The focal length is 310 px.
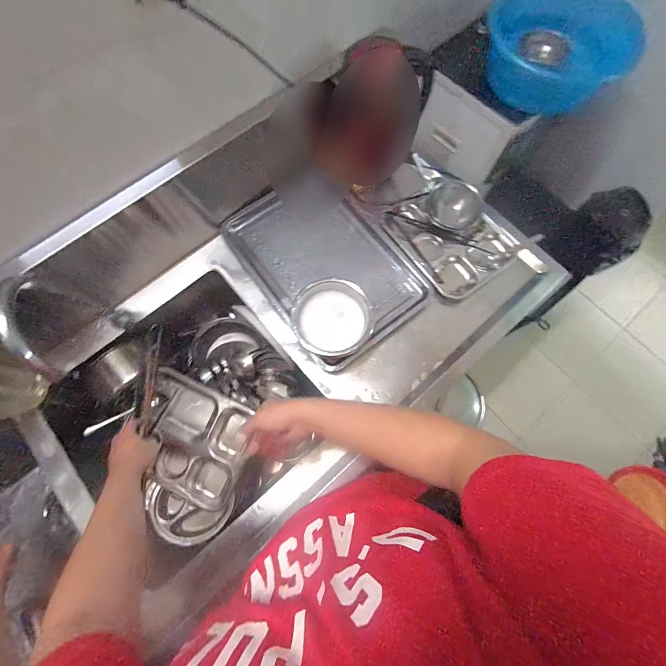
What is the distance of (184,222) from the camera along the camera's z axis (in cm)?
86.1

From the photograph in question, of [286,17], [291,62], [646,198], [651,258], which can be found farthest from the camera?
[651,258]

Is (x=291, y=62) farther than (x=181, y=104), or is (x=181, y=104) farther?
(x=291, y=62)

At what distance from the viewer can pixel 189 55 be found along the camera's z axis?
51.8cm

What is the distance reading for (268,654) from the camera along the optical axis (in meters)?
0.229

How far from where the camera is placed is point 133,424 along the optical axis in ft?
2.276

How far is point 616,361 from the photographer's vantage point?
1.470 m

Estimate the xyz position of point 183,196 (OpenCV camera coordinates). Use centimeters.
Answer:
(-38.9, -35.6, 82.1)

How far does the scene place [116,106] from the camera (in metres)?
0.531

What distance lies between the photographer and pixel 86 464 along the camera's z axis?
0.681 m

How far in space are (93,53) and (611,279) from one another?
2.387 metres

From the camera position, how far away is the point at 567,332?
5.029 feet

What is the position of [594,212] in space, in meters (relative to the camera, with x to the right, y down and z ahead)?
(0.827, -0.382, 0.994)

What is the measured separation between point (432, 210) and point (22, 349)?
2.792ft

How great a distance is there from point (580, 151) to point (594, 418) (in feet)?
3.877

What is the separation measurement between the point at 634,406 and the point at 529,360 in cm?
48.6

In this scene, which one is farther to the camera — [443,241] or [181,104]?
[443,241]

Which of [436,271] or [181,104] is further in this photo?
[436,271]

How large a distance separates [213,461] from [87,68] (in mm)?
736

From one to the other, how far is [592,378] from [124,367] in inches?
74.59

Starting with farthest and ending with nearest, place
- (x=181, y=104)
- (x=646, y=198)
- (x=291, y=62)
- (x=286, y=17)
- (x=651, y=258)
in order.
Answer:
(x=651, y=258), (x=646, y=198), (x=291, y=62), (x=286, y=17), (x=181, y=104)

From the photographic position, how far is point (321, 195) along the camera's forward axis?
0.812 meters

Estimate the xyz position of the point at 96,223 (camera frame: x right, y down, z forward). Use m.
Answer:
(-0.432, -0.200, 0.574)
